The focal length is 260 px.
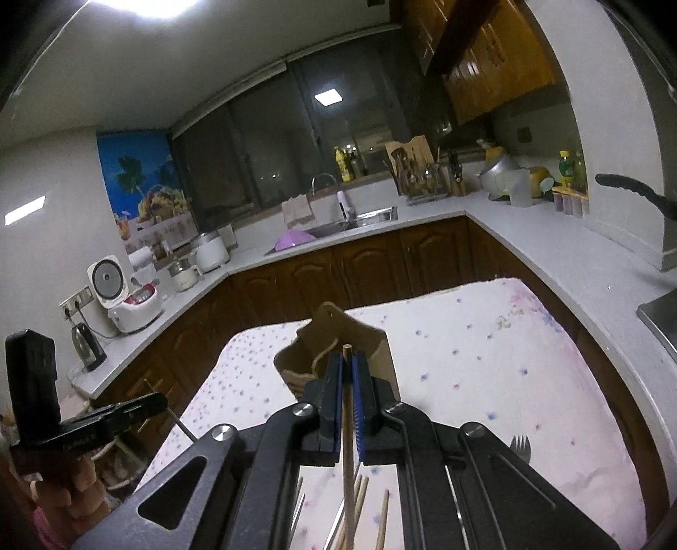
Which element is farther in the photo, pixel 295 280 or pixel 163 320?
pixel 295 280

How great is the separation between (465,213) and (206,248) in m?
1.647

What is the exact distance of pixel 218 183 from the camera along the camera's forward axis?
2015 mm

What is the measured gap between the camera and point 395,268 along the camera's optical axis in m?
1.330

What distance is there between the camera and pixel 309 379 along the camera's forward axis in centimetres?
32.1

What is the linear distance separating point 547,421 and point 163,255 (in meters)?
2.175

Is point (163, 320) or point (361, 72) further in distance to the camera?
point (361, 72)

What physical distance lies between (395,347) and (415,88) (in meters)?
1.871

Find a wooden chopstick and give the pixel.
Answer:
[347,444]

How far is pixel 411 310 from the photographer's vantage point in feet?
1.900

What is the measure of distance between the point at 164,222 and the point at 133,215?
334 mm

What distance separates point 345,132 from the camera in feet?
5.501

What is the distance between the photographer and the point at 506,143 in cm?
129.9

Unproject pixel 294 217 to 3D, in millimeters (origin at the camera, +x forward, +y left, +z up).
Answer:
(1845, 359, 534)

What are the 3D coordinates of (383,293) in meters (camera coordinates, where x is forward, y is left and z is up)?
(1.406, -0.214, -0.017)

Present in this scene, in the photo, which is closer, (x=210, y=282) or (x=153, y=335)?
(x=153, y=335)

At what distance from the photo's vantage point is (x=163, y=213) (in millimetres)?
1752

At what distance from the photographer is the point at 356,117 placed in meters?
1.613
